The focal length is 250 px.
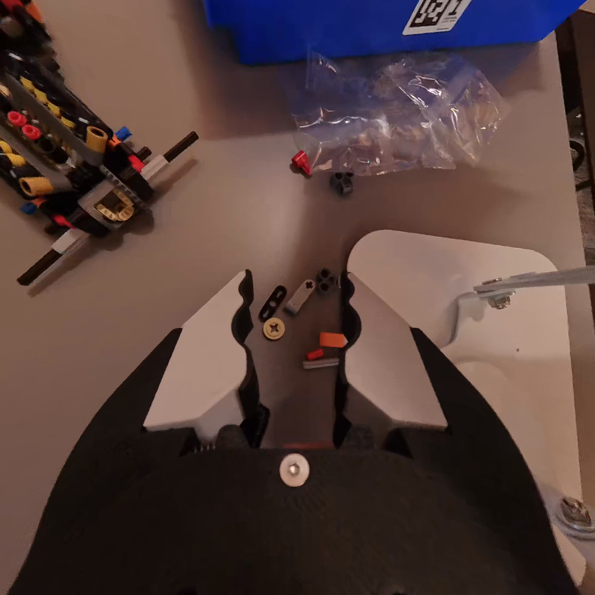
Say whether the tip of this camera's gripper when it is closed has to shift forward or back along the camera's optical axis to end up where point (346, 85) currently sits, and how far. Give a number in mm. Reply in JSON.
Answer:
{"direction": "forward", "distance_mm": 25}

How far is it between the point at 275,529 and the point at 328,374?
11.6 centimetres

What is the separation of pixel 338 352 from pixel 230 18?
200 millimetres

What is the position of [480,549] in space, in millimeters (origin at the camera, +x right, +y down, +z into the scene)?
(29, 41, 40)

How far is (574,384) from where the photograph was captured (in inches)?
7.11

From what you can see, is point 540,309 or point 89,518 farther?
point 540,309

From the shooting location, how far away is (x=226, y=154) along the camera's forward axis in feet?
0.532

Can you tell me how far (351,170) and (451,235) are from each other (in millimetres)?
87

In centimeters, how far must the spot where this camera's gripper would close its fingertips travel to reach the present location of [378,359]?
8.5

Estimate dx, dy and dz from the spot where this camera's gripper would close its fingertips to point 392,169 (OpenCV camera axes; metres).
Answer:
(0.065, -0.074, 0.020)

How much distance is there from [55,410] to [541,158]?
1.229ft

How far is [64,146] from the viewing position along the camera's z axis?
126mm

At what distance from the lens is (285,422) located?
0.147 metres

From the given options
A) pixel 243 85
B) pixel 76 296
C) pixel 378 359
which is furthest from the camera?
pixel 243 85

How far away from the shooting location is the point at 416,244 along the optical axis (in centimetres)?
17.2

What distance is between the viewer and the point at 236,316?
9.7 cm

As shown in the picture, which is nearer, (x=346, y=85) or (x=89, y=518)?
(x=89, y=518)

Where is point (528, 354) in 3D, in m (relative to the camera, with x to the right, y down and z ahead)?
(0.160, 0.039, 0.173)

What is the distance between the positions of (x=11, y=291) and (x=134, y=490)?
6.09 inches

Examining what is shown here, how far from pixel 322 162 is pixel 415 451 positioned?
169 millimetres

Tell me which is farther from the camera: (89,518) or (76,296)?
(76,296)

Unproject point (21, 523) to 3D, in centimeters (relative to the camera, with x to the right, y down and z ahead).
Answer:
(-13.4, 11.0, 12.1)

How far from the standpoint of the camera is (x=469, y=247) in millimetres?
178

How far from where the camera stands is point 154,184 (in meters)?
0.152

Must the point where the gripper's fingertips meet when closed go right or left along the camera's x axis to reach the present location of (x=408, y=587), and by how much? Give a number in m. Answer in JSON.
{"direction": "right", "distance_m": 0.016}

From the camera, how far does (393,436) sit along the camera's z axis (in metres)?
0.063

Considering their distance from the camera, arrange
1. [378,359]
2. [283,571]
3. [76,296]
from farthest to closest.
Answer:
1. [76,296]
2. [378,359]
3. [283,571]
